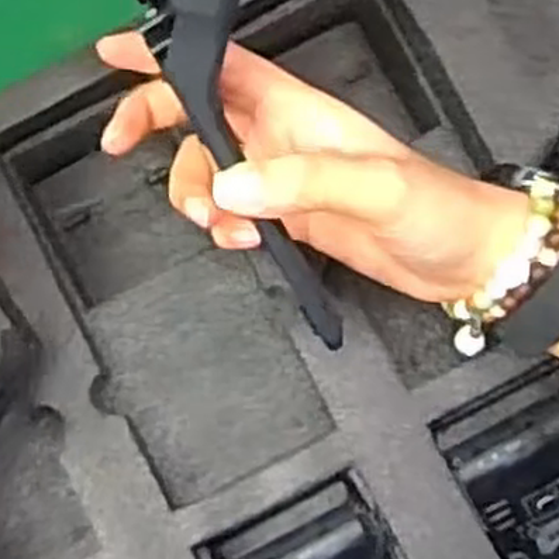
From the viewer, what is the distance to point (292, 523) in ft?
1.56

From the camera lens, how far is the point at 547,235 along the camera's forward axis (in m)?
0.37

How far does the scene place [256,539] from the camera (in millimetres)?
473

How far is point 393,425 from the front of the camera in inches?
16.70

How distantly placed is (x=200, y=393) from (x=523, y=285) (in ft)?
0.52

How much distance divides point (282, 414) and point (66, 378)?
100mm

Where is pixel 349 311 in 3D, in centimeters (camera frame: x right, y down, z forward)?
(3.1, 1.5, 44.2)

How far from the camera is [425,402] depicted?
1.405 ft

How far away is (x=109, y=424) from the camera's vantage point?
426mm

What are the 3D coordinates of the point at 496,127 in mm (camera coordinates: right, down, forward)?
(96, -66, 451)

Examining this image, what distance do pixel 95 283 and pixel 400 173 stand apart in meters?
0.22

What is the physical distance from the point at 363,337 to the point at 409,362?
0.116ft

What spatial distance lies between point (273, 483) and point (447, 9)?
22.8 centimetres

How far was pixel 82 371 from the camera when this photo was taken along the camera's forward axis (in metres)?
0.43

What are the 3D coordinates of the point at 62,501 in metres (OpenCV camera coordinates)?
(-0.100, 0.102, 0.440)

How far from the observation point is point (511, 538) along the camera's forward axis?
446 millimetres

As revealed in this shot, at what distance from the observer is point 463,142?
0.47 metres

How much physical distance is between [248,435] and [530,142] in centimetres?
18.0
